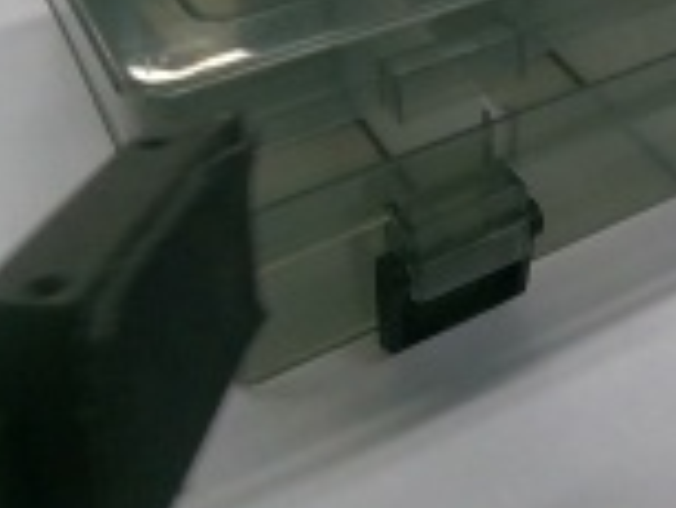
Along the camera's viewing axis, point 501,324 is 16.9 centimeters out.
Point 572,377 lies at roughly 16.1 centimeters from the camera.
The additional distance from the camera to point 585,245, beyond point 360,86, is 4.5 centimeters.
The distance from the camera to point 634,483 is 14.8 centimeters.
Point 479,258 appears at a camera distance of 14.9 centimeters.
